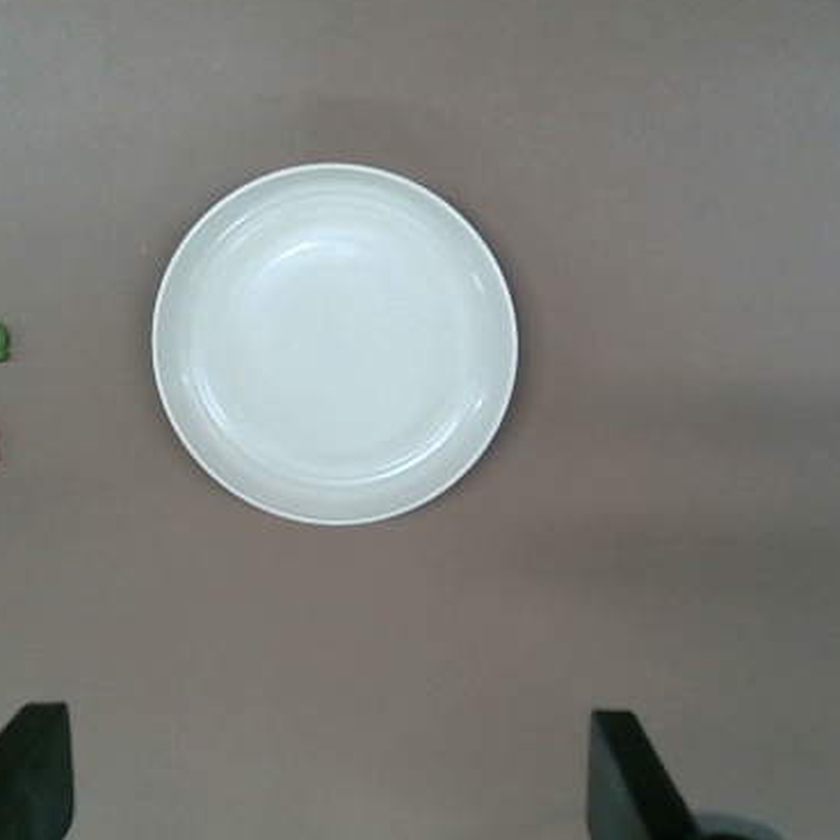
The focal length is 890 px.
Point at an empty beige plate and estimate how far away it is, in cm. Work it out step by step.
Location: (334, 341)
Opposite edges: (151, 345), (519, 345)
Size in the image = 519 - 151 = 368 px
Physical size ~ 20.0 cm
Distance = focal length * physical size / size in the image = 890 * 20.0 / 368 = 48.4 cm
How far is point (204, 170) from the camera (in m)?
0.484
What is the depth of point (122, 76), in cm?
47.4
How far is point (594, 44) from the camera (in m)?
0.464
